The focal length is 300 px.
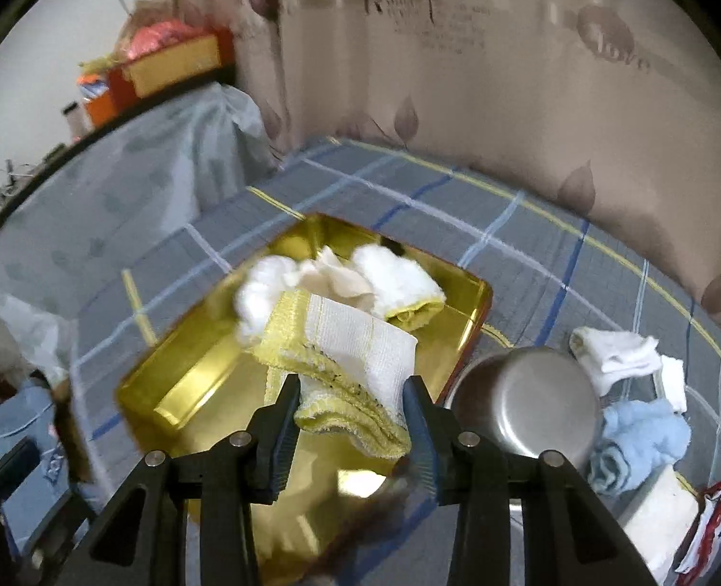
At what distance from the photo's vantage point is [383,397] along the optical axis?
0.11m

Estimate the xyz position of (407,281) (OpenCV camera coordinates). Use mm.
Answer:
(32, -8, 203)

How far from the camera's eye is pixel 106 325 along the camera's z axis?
242 mm

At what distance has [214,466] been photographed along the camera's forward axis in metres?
0.06

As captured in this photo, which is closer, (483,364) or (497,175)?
(483,364)

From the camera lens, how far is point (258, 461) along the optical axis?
66 millimetres

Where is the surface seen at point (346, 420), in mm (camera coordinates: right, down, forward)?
(-5, 46, 98)

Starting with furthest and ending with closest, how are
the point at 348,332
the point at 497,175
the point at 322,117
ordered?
the point at 322,117 > the point at 497,175 > the point at 348,332

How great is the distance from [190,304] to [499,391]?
276 mm

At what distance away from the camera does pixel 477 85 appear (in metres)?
0.31

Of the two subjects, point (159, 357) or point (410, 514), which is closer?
point (410, 514)

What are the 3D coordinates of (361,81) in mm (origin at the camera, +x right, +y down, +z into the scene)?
(4, -377, 426)

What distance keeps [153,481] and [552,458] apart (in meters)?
0.11

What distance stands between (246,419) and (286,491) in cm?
6.0

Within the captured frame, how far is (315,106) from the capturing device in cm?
46.4

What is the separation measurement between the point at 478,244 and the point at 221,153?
0.70m

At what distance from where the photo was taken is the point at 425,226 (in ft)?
1.04

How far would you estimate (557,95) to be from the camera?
240mm

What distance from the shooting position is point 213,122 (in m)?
0.61

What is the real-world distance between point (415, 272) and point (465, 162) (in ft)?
0.97

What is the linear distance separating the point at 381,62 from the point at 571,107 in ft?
0.98

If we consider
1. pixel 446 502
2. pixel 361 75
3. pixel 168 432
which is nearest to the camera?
pixel 446 502

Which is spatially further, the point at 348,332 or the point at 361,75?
the point at 361,75
